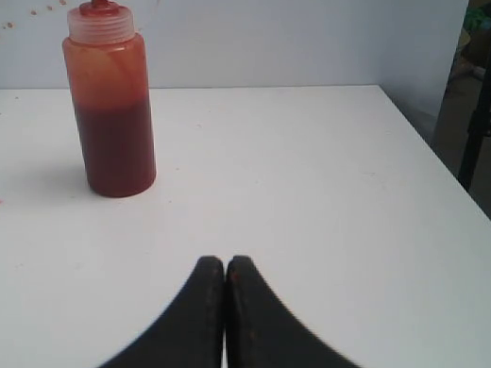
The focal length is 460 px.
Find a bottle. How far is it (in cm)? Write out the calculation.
Pixel: (110, 100)
Endpoints: (71, 93), (147, 80)
Size in pixels = sqrt((147 - 71)^2 + (93 - 80)^2) = 77 px
Actual size: about 7.2 cm
Distance from the camera = focal length * actual size / size in pixels = 460 * 7.2 / 77 = 43.0 cm
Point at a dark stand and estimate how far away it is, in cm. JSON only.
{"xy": [487, 90], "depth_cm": 70.7}
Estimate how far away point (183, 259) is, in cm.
39.0
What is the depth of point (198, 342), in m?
0.075
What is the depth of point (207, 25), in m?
0.651
